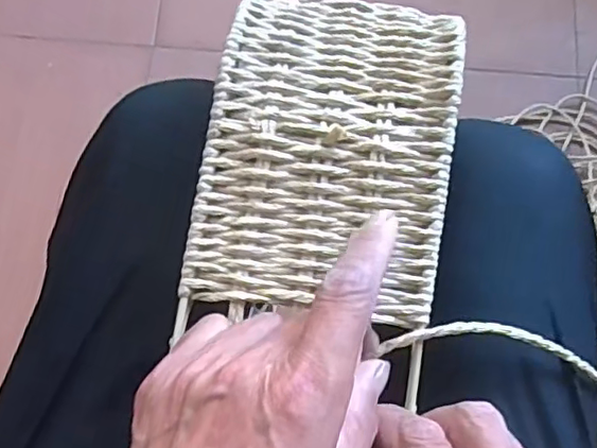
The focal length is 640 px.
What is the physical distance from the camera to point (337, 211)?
11.73 inches

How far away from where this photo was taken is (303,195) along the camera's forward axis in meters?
0.30

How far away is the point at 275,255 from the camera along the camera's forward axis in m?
0.30

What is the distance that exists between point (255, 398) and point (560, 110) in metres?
0.76

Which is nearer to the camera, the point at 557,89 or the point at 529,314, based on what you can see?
the point at 529,314

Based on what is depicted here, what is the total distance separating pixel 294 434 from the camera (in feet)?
0.71

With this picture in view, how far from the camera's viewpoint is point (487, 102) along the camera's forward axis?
86.4 centimetres

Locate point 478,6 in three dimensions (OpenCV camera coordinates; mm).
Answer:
(264, -314, 943)

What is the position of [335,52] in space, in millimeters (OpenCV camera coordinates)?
(19, -85, 326)

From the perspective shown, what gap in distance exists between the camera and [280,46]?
325 mm

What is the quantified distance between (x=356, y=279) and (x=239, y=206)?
3.22 inches

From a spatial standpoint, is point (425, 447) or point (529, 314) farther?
point (529, 314)

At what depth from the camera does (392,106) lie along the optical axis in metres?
0.31

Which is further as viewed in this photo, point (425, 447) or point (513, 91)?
point (513, 91)

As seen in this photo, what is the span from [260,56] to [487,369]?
0.19m

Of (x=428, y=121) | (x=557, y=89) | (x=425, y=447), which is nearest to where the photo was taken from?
(x=425, y=447)

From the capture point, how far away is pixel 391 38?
0.33 meters

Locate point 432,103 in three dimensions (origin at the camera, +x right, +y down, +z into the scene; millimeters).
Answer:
(64, -56, 304)

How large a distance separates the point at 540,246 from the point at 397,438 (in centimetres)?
12.7

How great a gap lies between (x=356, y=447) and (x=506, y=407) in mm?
92

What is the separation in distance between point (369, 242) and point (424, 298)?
0.05 m

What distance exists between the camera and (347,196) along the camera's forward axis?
11.75 inches

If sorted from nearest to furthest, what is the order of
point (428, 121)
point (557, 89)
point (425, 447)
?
point (425, 447) → point (428, 121) → point (557, 89)
